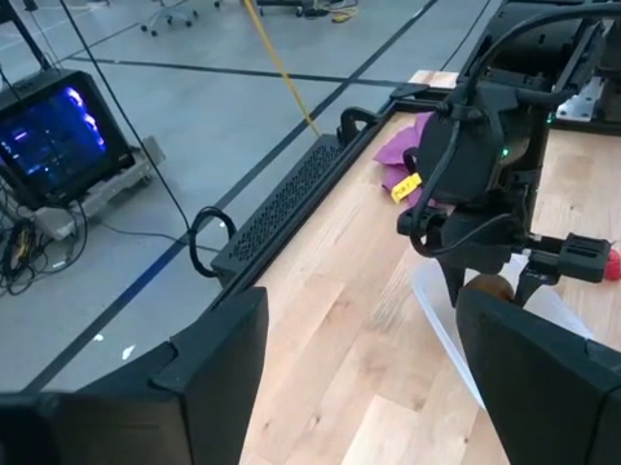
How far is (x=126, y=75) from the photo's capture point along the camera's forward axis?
3924 mm

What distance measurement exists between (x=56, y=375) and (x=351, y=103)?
7.039 ft

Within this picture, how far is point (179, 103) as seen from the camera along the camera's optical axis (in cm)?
319.6

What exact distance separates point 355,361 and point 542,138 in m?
0.278

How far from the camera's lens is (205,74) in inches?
139.95

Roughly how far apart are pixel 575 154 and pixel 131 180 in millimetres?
2141

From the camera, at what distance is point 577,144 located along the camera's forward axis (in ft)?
2.078

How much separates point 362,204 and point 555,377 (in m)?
0.566

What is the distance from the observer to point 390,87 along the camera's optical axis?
2763mm

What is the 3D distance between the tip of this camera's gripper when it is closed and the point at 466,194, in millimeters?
199

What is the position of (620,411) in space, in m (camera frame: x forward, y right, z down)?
(0.054, 0.042, 0.024)

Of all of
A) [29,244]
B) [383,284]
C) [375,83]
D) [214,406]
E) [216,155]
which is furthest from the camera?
[375,83]

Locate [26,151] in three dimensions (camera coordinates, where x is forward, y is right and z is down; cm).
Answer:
(192.2, -127.4, -36.3)

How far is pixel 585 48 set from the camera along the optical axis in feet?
0.897

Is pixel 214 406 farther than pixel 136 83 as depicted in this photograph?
No

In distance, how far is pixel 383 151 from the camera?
677 millimetres

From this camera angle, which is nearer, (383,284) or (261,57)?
(383,284)

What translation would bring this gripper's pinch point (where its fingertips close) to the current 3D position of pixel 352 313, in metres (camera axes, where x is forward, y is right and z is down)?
(0.378, 0.035, 0.074)

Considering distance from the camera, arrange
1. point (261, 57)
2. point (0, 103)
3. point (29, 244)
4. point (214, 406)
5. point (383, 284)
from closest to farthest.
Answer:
point (214, 406) → point (383, 284) → point (0, 103) → point (29, 244) → point (261, 57)

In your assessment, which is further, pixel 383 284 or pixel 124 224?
pixel 124 224

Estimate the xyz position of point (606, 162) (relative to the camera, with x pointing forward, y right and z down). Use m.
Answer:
(0.589, 0.432, -0.103)

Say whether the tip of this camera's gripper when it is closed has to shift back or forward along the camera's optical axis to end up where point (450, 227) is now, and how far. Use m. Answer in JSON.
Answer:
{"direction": "forward", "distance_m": 0.221}

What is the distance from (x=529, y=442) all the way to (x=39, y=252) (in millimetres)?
2450

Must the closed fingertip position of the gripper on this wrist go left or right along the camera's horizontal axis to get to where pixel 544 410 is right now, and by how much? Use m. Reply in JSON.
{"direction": "right", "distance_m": 0.026}

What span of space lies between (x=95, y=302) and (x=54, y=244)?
57.6cm

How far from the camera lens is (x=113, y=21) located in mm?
5123

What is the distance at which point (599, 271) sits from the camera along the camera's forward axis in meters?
0.308
